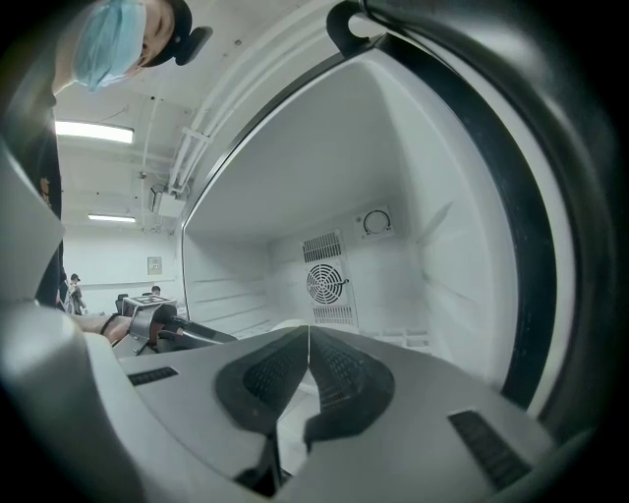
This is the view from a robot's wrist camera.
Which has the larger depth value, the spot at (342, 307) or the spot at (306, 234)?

spot at (306, 234)

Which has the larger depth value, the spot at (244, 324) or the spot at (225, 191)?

spot at (244, 324)

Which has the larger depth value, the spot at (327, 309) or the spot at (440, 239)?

spot at (327, 309)

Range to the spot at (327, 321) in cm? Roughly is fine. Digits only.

29

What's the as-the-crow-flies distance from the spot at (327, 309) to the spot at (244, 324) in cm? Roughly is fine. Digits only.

19

